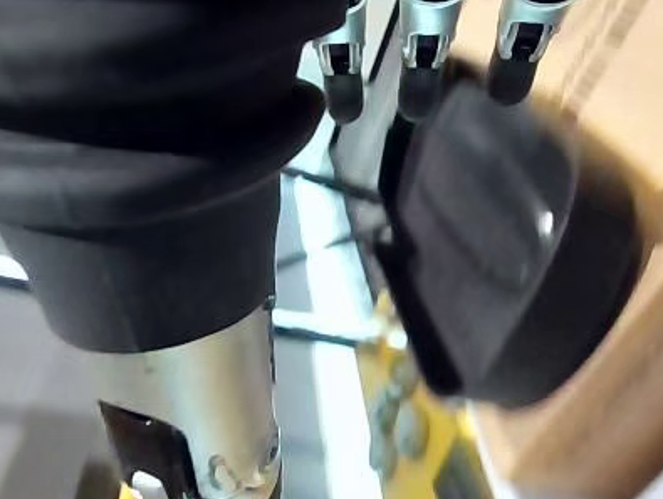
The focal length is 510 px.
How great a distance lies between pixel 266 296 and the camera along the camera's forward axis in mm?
73

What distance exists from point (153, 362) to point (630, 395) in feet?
0.588

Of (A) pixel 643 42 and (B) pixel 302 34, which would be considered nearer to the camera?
(B) pixel 302 34

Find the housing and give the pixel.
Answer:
[502,237]

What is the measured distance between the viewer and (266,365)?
7.7cm

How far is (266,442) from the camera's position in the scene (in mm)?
81

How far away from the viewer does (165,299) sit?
0.063 metres

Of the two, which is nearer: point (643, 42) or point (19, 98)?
point (19, 98)

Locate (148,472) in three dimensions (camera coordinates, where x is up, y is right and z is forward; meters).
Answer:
(-0.031, -0.026, 0.073)

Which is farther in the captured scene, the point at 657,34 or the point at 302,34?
the point at 657,34

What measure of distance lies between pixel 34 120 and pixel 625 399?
0.202 meters

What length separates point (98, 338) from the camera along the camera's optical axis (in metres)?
0.062

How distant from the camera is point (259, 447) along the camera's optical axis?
0.263 feet

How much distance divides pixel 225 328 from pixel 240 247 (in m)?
0.012

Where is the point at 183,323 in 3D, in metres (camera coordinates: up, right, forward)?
(-0.009, -0.019, 0.065)

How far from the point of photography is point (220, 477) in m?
0.078

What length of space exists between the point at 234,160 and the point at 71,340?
1.24 inches

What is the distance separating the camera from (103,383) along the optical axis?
0.214 ft
